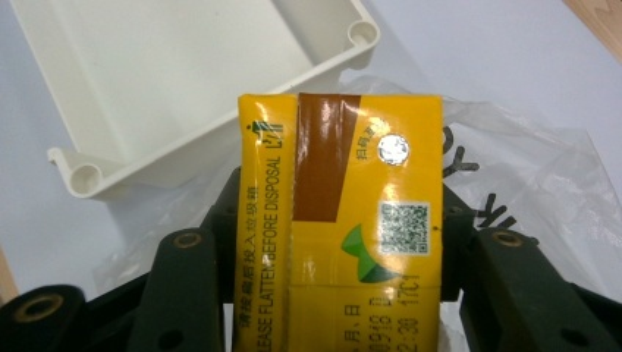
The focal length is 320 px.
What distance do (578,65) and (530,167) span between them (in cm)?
11.4

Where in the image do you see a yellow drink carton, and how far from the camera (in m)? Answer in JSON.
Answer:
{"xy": [341, 220], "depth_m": 0.072}

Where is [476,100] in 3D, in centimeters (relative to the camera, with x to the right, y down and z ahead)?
(13.6, -6.2, 25.8)

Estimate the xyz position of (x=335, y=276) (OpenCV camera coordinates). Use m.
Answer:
(0.006, 0.022, 0.071)

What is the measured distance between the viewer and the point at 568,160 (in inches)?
7.36

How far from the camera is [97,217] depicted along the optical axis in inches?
9.56

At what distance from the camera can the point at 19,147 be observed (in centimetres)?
25.5

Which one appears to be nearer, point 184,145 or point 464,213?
point 464,213

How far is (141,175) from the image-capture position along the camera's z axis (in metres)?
0.18

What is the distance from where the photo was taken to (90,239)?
24.0 cm

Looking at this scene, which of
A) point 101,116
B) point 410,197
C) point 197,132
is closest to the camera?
point 410,197

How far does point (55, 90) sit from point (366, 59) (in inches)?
8.93

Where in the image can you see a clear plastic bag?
(530, 198)

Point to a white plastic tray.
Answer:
(222, 110)

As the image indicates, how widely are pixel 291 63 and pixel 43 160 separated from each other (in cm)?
21.4

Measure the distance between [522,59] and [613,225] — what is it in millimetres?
150

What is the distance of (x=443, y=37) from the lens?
0.27 m

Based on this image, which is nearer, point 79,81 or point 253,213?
point 253,213

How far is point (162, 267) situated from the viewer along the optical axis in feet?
0.21

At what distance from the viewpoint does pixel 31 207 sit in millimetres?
245
